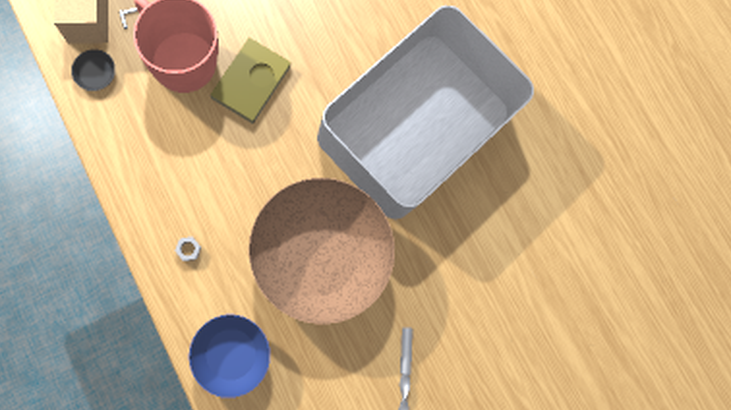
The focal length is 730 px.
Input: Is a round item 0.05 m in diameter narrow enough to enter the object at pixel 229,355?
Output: yes
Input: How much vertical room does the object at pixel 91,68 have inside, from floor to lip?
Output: roughly 0.01 m
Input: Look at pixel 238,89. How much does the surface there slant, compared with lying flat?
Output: roughly 1 deg
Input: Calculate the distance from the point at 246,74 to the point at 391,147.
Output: roughly 0.20 m
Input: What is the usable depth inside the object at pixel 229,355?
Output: roughly 0.03 m
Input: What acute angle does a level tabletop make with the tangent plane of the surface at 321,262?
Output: roughly 0 deg
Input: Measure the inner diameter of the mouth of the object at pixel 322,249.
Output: roughly 0.16 m
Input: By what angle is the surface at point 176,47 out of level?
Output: roughly 1 deg
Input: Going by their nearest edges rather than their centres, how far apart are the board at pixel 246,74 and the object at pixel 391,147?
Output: roughly 0.07 m
